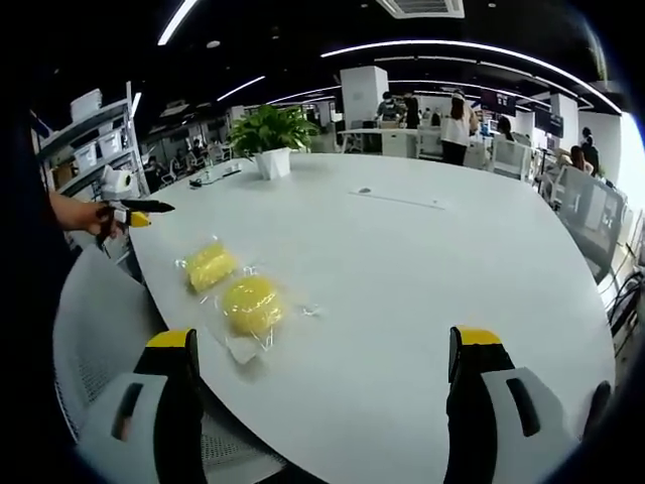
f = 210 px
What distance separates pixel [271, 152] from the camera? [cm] Depth: 79cm.
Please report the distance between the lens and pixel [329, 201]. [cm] It's roughly 58cm from the lens.
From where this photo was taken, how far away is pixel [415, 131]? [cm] Its depth is about 265cm.
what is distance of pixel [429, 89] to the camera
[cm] 478cm, roughly.
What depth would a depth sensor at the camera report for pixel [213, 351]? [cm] Approximately 22cm.
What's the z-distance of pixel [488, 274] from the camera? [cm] It's 27cm away.
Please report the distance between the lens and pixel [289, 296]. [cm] Around 29cm.
